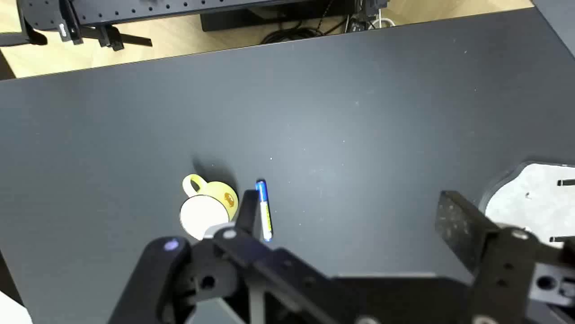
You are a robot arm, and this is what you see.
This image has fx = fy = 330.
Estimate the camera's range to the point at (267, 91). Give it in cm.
That's 60.9 centimetres.
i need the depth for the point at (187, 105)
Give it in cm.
Maybe 63.3 centimetres.
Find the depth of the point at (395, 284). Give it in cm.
9.4 centimetres from the camera.
